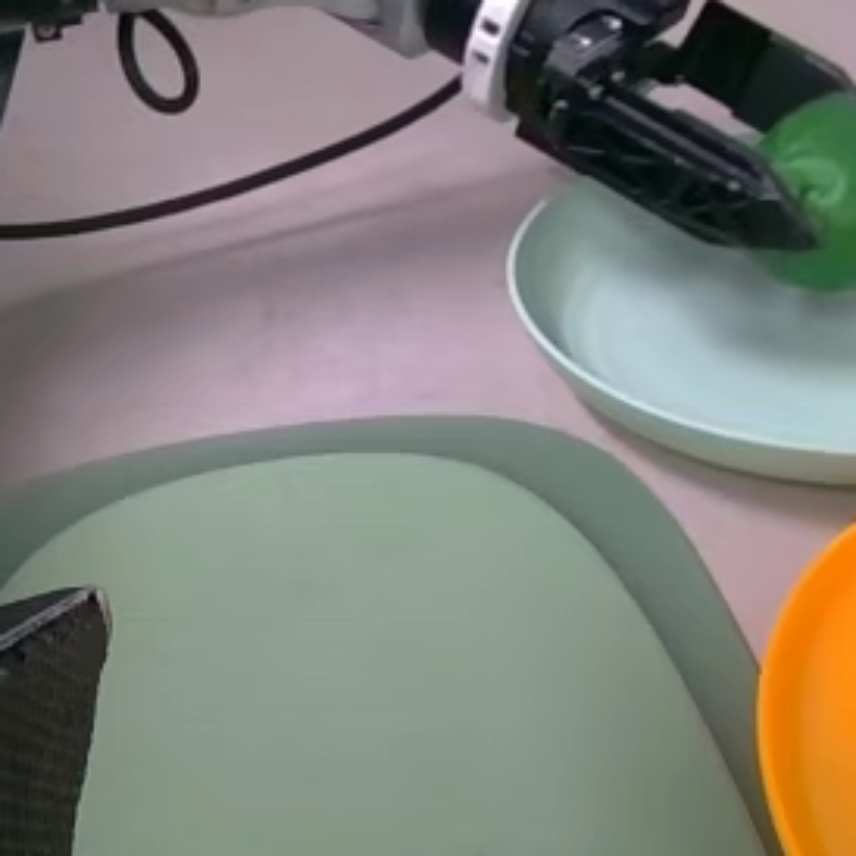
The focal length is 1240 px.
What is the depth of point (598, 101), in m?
0.343
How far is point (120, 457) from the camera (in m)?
0.354
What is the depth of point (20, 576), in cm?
31.6
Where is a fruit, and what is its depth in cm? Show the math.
Position in the image: (851, 157)
Endpoints: (848, 94), (853, 288)
Size in the image = sqrt((853 - 848)^2 + (288 - 94)^2) = 194 px
Actual size ≈ 5.5 cm
Depth = focal length * actual size / size in the image = 1240 * 5.5 / 194 = 35.2 cm
